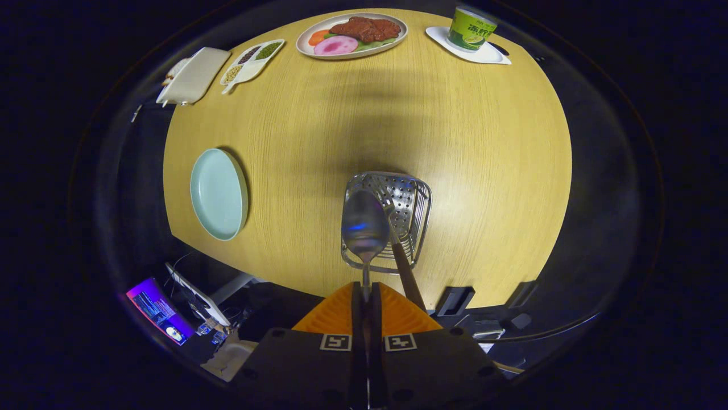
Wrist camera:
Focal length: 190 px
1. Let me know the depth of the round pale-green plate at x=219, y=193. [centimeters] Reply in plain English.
The depth of the round pale-green plate at x=219, y=193 is 29.8 cm.
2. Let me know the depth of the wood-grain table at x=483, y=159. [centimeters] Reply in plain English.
The depth of the wood-grain table at x=483, y=159 is 21.5 cm.
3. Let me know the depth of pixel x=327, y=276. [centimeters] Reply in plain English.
The depth of pixel x=327, y=276 is 31.5 cm.
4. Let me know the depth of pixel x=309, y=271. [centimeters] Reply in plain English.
The depth of pixel x=309, y=271 is 31.9 cm.
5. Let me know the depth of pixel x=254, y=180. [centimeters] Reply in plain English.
The depth of pixel x=254, y=180 is 28.3 cm.
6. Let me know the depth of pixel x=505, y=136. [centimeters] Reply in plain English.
The depth of pixel x=505, y=136 is 19.6 cm.
